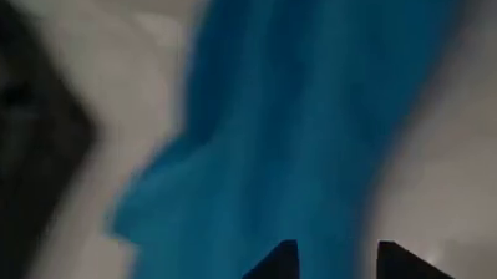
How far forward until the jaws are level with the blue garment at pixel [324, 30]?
Approx. 5.2 in.
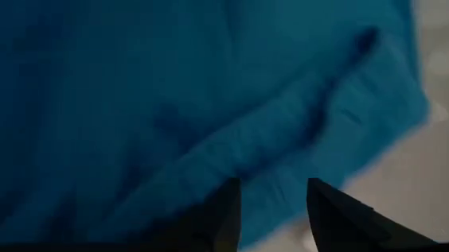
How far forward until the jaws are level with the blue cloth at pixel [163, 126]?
Approx. 1.3 in.
